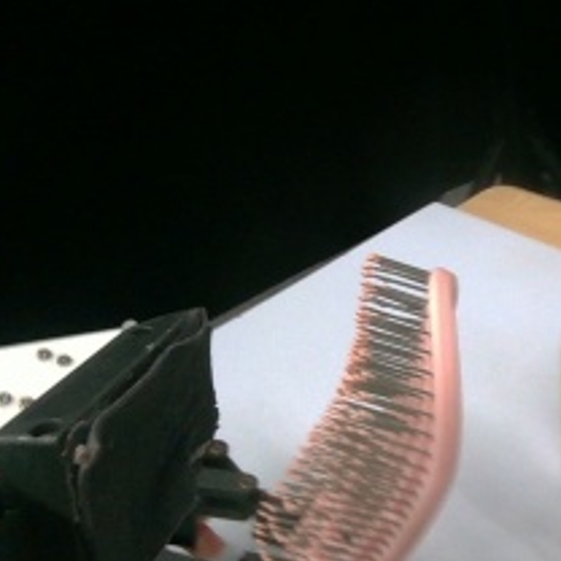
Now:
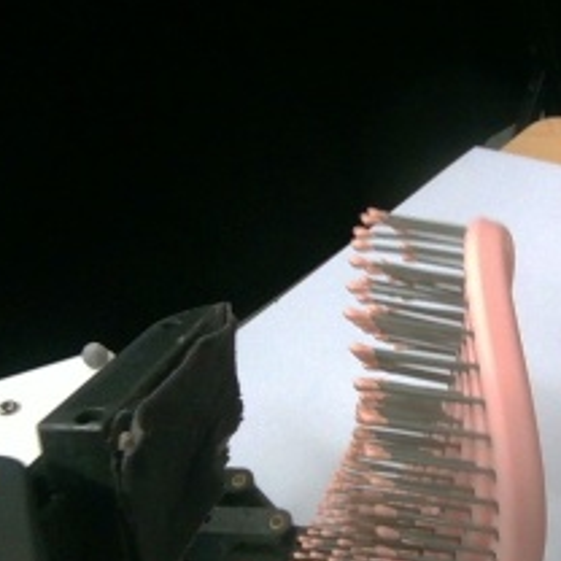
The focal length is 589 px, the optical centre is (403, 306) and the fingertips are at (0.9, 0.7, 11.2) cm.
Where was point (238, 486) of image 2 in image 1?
[215, 454]
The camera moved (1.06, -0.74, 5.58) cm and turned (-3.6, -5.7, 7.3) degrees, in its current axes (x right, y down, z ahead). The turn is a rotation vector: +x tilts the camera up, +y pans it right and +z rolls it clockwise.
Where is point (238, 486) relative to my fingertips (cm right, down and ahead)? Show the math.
In image 1: (215, 454)
Lens distortion: small
With the camera's turn undone = (215, 454) rotated by (3.6, 5.7, -7.3) degrees = (297, 430)
Parallax in x = 297 − 238 = 59 px
Pixels from centre = 297 − 403 = -106 px
Depth = (focal length × move right − pixels from centre × move ahead) ÷ parallax = (589 × 1.06 − (-106) × 5.58) ÷ 59 = (624.34 − (-591.48)) ÷ 59 = 1215.82 ÷ 59 = 20.6 cm
Right of the camera = (x − centre x) × depth ÷ focal length = (238 − 403) × 20.6 ÷ 589 = -5.8 cm
Down from the camera = (y − centre y) × depth ÷ focal length = (486 − 306) × 20.6 ÷ 589 = 6.3 cm
From the fingertips = (right, down, depth) − fingertips = (-5.8, 6.3, 20.6) − (0.9, 0.7, 11.2) = (-6.7, 5.6, 9.4) cm
Is that point where the fingertips would close? no
